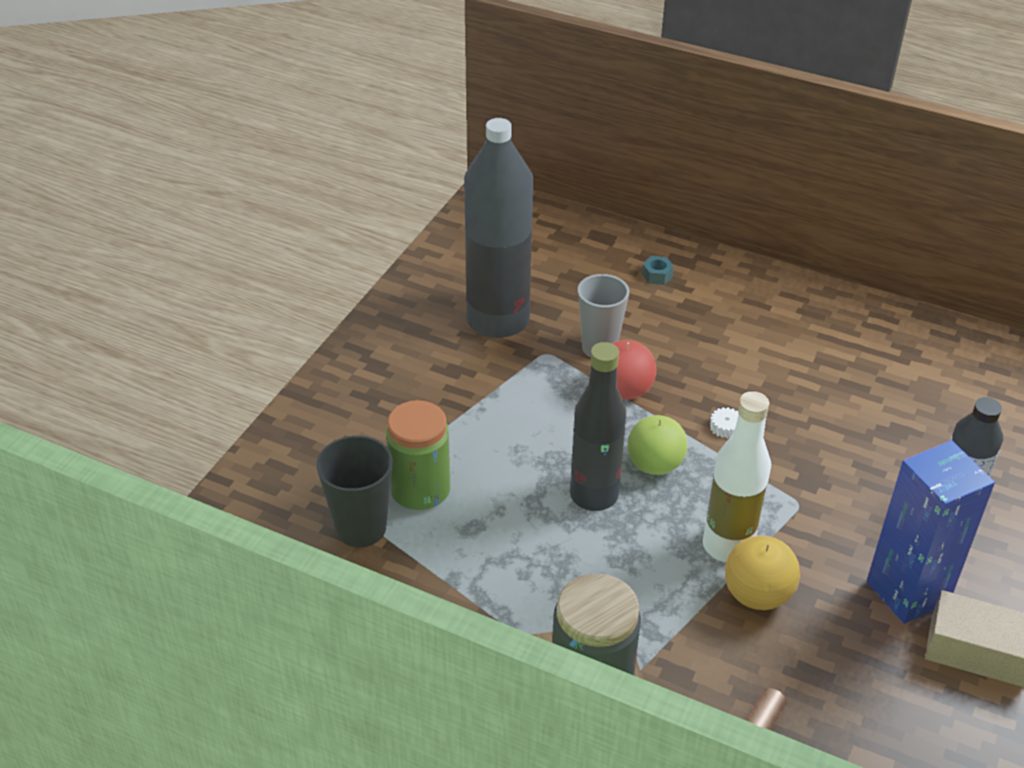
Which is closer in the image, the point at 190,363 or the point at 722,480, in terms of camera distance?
the point at 722,480

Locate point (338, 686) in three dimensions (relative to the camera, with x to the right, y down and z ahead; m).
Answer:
(-0.119, 0.208, 0.931)

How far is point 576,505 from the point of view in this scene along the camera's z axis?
1630mm

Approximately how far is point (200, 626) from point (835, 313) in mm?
1180

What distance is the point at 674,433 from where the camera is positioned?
163.1cm

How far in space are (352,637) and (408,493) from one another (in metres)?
0.72

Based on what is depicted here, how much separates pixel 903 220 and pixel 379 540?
2.761 feet

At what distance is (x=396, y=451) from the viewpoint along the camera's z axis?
155.6 centimetres

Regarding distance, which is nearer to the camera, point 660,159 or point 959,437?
point 959,437

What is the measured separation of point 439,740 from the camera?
3.002 feet

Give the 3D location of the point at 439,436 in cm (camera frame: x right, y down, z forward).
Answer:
(-8.3, 6.0, 155.2)

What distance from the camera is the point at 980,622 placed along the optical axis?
57.12 inches

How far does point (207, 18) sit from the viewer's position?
4.40 meters

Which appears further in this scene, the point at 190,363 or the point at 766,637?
the point at 190,363

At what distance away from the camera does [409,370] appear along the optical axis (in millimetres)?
1801

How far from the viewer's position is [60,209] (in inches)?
143.13

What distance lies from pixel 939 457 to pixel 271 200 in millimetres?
2578
